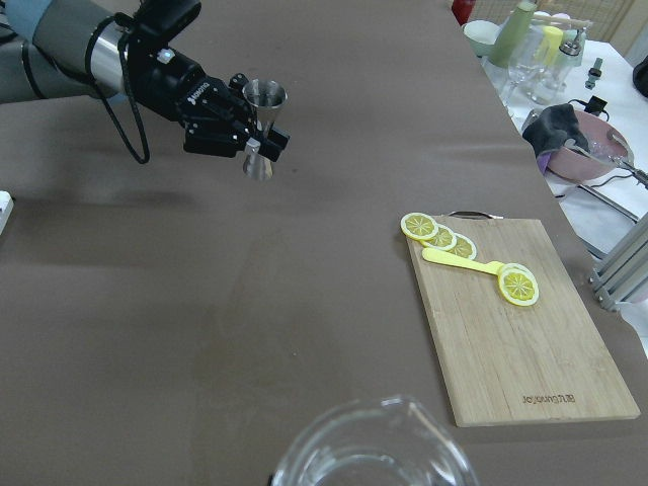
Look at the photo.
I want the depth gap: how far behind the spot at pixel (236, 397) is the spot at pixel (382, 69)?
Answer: about 542 mm
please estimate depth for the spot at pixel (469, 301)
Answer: about 645 mm
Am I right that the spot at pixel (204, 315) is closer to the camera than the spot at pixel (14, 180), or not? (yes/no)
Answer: yes
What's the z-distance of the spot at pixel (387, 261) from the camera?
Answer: about 693 mm
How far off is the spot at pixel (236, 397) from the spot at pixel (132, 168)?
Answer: about 414 mm
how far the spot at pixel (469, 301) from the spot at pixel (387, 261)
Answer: about 128 mm
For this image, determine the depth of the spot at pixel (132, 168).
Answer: about 739 mm
